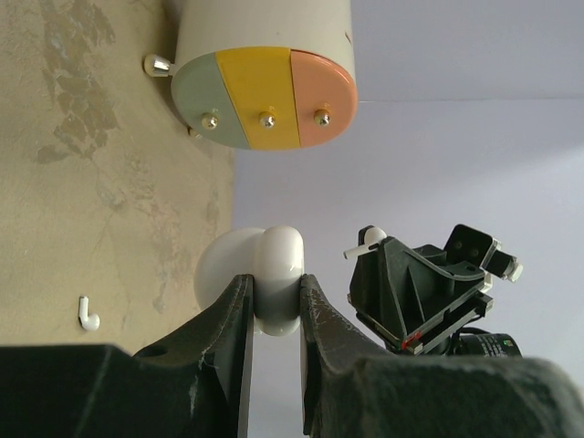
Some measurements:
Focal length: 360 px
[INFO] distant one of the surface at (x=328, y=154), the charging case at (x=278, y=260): the surface at (x=328, y=154)
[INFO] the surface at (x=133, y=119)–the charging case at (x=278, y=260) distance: 33.3 cm
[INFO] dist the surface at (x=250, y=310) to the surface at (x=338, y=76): 34.6 cm
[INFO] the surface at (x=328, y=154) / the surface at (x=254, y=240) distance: 74.1 cm
